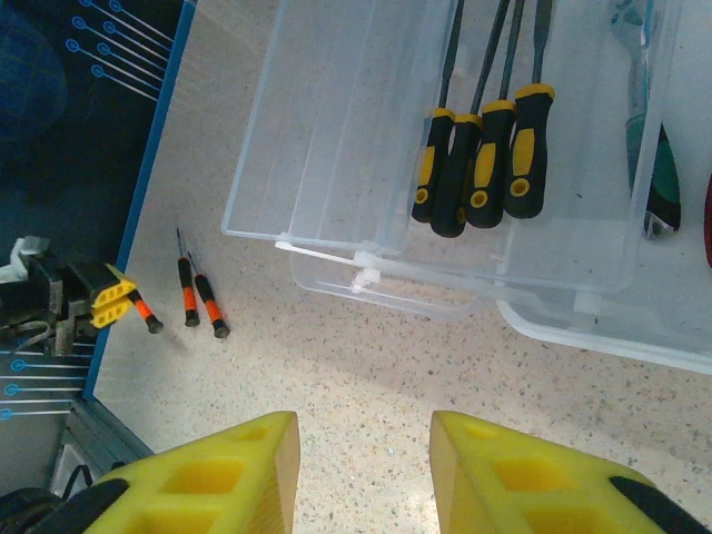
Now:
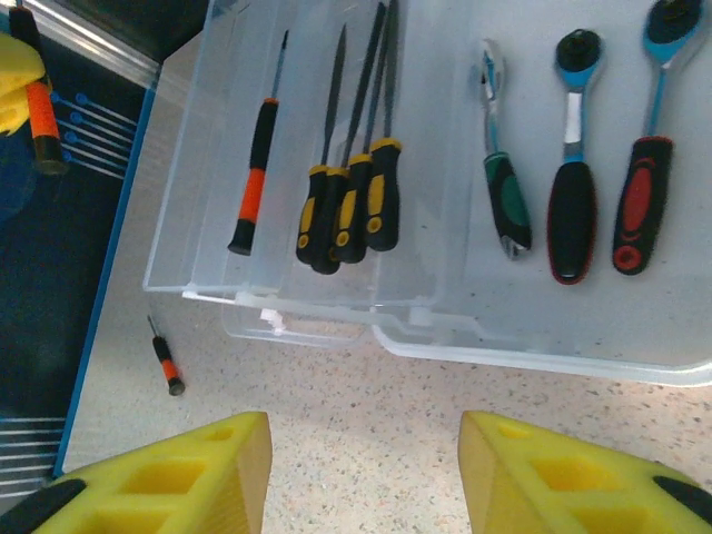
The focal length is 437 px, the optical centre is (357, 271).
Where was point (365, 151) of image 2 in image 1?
[502, 97]
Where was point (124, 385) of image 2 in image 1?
[159, 320]
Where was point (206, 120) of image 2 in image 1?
[298, 42]
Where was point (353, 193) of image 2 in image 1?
[491, 146]
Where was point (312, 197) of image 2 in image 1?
[431, 145]
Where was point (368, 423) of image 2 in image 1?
[448, 393]
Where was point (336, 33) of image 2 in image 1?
out of view
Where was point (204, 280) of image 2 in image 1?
[300, 231]
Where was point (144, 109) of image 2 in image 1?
[180, 25]
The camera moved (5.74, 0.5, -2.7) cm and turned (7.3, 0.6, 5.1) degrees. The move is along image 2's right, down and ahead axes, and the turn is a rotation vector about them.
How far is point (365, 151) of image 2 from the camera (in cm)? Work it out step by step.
In image 1: (502, 97)
Lens distortion: small
With the camera's turn undone = (502, 97) rotated by (-7.3, -0.6, -5.1) degrees = (478, 148)
Shift in x = 478 - 365 = 113 px
Pixels from centre = 478 - 357 = 121 px
Depth = (focal length * move right - pixels from centre * move ahead) / shift = (437 * 5.74 - 121 * (-2.7)) / 113 = (2508.38 - (-326.7)) / 113 = 2835.08 / 113 = 25.1 cm
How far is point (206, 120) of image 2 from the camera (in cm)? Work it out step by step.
In image 1: (298, 42)
Lens distortion: small
With the camera's turn undone = (298, 42) rotated by (-7.3, -0.6, -5.1) degrees = (280, 114)
Shift in x = 280 - 206 = 74 px
Pixels from centre = 280 - 357 = -77 px
Depth = (focal length * move right - pixels from centre * move ahead) / shift = (437 * 5.74 - (-77) * (-2.7)) / 74 = (2508.38 - 207.9) / 74 = 2300.48 / 74 = 31.1 cm
